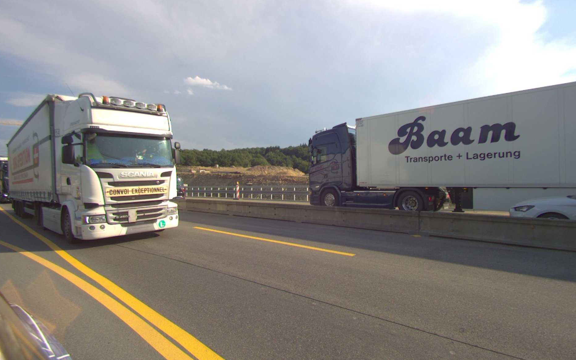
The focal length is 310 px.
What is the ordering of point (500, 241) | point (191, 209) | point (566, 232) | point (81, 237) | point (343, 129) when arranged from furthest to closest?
point (191, 209), point (343, 129), point (81, 237), point (500, 241), point (566, 232)

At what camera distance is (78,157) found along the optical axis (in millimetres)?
8112

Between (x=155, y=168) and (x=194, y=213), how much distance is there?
23.3 ft

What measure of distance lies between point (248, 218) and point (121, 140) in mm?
5276

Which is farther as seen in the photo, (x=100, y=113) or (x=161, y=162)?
(x=161, y=162)

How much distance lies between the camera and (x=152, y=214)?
8134 mm

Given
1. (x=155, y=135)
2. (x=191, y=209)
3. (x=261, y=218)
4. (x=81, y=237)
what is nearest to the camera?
(x=81, y=237)

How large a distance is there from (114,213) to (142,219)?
2.29 feet

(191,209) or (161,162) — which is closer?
(161,162)

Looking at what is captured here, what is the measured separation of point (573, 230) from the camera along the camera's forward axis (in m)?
5.89

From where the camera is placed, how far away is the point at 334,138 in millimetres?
14162

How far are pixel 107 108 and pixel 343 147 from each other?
9.49m

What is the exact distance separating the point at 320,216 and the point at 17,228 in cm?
1087

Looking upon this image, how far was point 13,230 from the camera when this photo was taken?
10.6 meters

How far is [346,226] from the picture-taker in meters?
9.28

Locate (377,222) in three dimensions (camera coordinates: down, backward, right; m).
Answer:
(1.16, -8.61, 2.51)

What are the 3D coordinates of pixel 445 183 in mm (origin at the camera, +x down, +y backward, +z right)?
(137, -10894, 5540)

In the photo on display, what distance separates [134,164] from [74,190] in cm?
146

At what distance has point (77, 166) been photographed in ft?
23.7

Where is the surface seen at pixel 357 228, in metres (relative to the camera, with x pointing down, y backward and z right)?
(1.39, -9.08, 2.05)

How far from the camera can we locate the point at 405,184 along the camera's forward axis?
1188 cm

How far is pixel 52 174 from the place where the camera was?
28.3ft

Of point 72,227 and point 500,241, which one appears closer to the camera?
point 500,241
